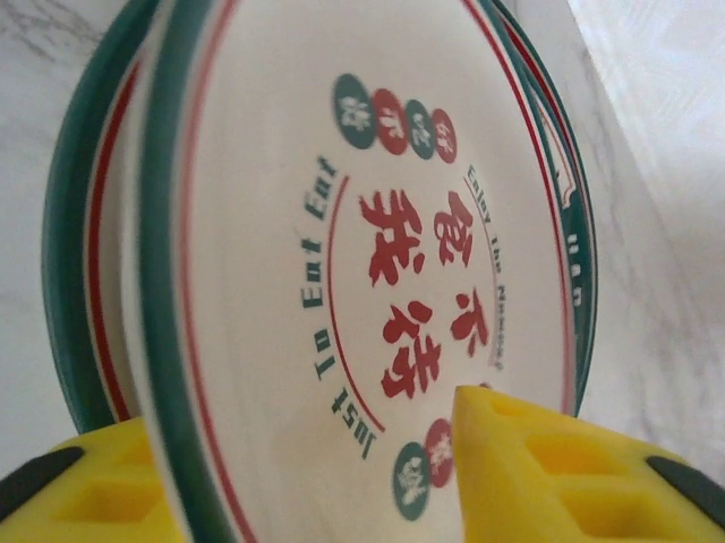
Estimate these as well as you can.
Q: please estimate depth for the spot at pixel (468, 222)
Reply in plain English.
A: Approximately 15 cm.
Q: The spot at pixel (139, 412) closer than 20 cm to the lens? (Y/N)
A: Y
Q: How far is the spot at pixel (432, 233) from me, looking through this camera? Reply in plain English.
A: About 14 cm.
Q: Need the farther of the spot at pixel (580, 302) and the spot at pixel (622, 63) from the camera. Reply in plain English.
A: The more distant is the spot at pixel (622, 63).
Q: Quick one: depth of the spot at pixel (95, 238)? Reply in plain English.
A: 7 cm or so.
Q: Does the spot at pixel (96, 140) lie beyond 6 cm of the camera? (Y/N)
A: Y
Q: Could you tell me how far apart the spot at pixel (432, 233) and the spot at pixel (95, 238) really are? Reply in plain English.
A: Roughly 9 cm in a straight line.
